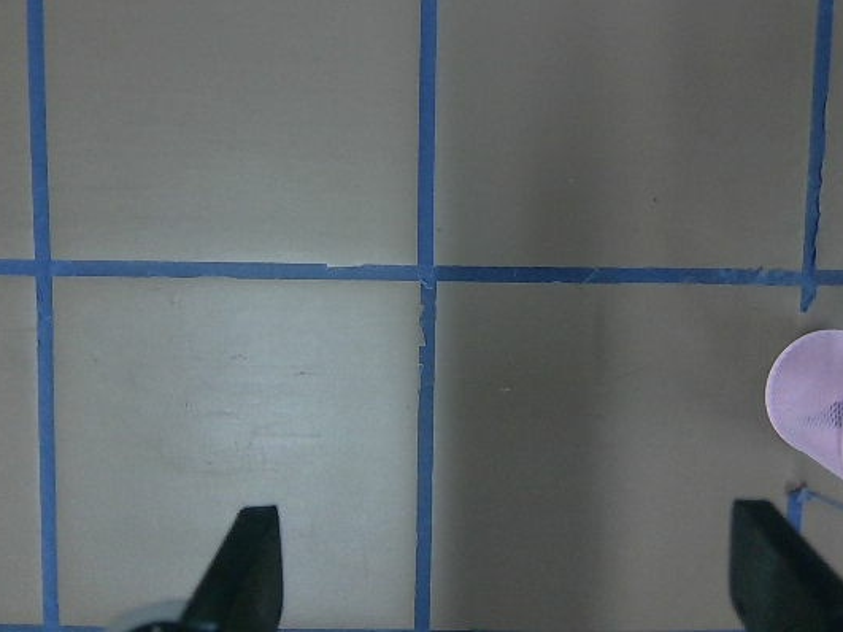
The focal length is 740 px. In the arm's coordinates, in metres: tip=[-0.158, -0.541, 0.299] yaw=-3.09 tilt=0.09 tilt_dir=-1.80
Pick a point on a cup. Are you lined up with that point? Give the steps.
Cup: pixel (815, 396)
Going straight down, the gripper lands at: (457, 329)
Error right in the image ≈ 0.198 m
Error up in the image ≈ -0.036 m
Image right, in the arm's axes = (cos(yaw), sin(yaw)) = (cos(-3.09), sin(-3.09)) = (-0.999, -0.052)
Image up, in the arm's axes = (-sin(yaw), cos(yaw)) = (0.052, -0.999)
Move = error right × image right + error up × image up = 0.198 × (-0.999, -0.052) + (-0.036) × (0.052, -0.999) = (-0.200, 0.026) m
Target = tip + move = (-0.158, -0.541) + (-0.200, 0.026) = (-0.358, -0.515) m
Length of the move = √((-0.200)² + 0.026²) = 0.202 m
Lined up (within 0.02 m)? 0.202 ≥ 0.02, so no
